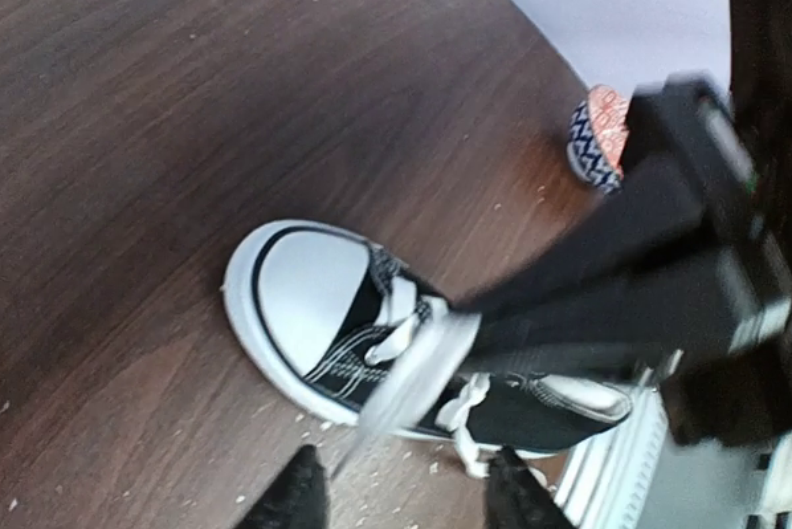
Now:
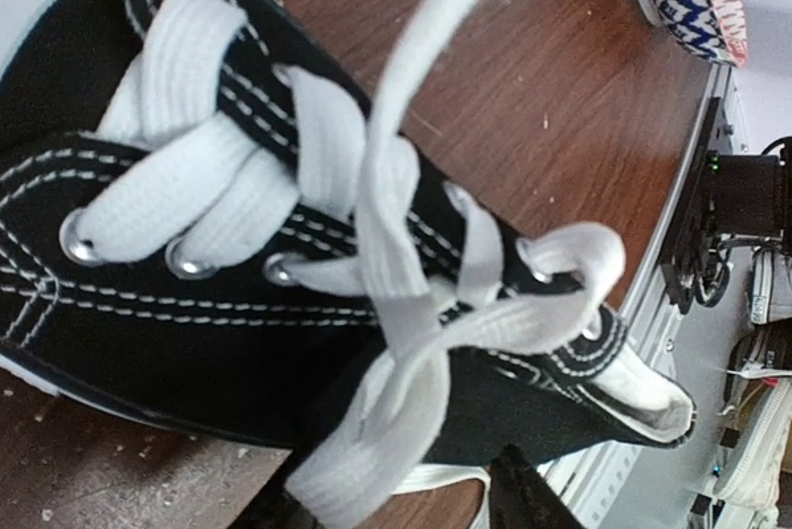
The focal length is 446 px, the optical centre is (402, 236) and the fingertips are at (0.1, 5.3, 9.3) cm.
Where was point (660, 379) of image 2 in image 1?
[601, 390]
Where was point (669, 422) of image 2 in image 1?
[616, 411]
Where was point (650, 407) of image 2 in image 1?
[602, 405]
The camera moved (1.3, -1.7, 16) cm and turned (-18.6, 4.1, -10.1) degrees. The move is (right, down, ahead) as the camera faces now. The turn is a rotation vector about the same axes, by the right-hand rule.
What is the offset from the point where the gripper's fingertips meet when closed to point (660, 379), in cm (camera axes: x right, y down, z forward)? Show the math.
Same point in image 1: (601, 390)
Lens distortion: noticeable, but triangulation still works here
Without the rotation = (601, 390) rotated by (18.6, -4.1, 10.1) degrees = (538, 265)
Disparity in x = 538 − 660 = -122 px
Pixels from centre = 538 − 402 = 136 px
Depth = (focal length × move right − pixels from centre × move ahead) / disparity = (446 × 1.3 − 136 × 16) / (-122) = (579.8 − 2176) / (-122) = -1596.2 / (-122) = 13.1 cm
Right of the camera ≈ 8.9 cm
Down from the camera ≈ 4.9 cm
Offset = (right, down, depth) − fingertips = (8.9, 4.9, 13.1) − (0.1, 5.3, 9.3) = (8.8, -0.4, 3.8) cm
Between the fingers? no
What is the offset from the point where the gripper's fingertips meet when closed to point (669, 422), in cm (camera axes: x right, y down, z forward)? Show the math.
Same point in image 1: (616, 411)
Lens distortion: too large to triangulate
Estimated depth ≈ 12.2 cm
Right of the camera ≈ 8.9 cm
Down from the camera ≈ 6.2 cm
Offset = (right, down, depth) − fingertips = (8.9, 6.2, 12.2) − (0.1, 5.3, 9.3) = (8.8, 0.9, 2.9) cm
Between the fingers? no
